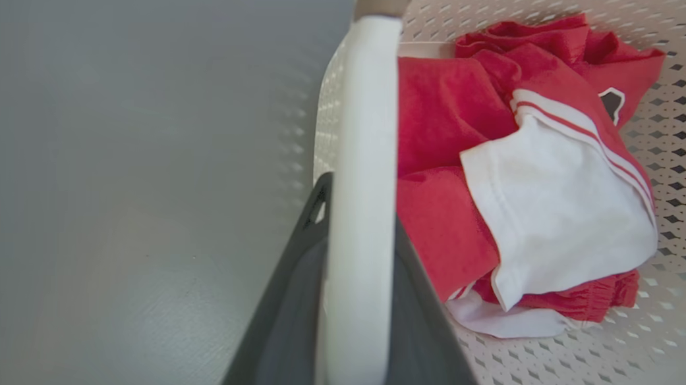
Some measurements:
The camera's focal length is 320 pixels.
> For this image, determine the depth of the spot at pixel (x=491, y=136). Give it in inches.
6.4 in
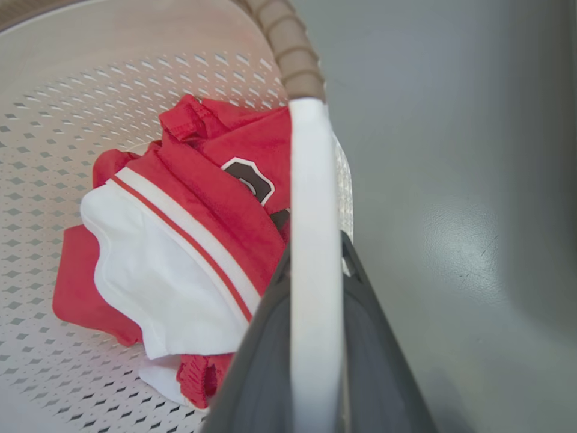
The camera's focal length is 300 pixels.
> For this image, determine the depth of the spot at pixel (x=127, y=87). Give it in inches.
7.4 in
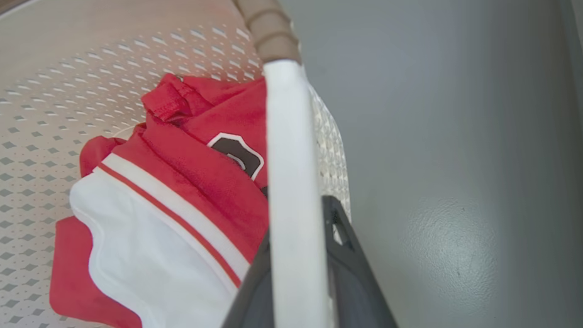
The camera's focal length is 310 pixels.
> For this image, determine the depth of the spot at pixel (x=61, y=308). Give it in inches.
8.6 in
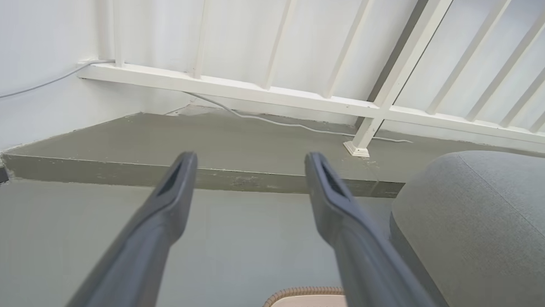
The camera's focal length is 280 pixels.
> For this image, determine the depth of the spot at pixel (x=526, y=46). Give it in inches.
34.7 in
